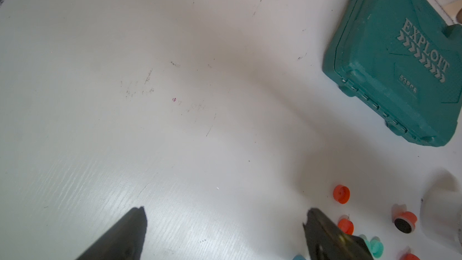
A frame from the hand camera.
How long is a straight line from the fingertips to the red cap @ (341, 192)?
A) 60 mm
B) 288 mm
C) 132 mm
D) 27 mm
B)
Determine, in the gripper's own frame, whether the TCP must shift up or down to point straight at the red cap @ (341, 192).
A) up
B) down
B)
